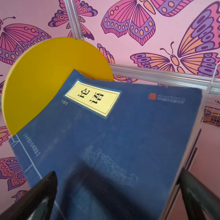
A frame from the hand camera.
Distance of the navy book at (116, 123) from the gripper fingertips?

roughly 0.046m

